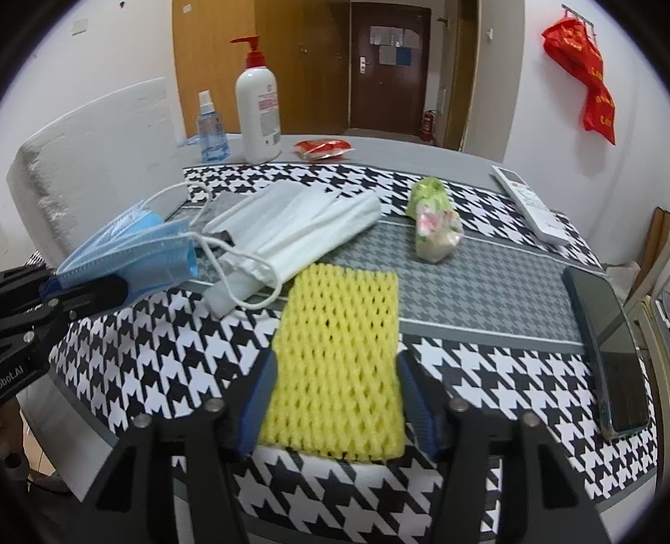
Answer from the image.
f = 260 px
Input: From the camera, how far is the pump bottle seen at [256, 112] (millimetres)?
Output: 293
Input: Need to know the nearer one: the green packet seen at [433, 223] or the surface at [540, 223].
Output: green packet seen at [433, 223]
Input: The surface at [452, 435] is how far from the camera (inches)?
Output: 2.4
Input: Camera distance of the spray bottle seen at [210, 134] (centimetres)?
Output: 35.2
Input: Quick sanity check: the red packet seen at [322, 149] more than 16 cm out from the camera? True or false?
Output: True.
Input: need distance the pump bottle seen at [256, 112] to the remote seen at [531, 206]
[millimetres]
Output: 367
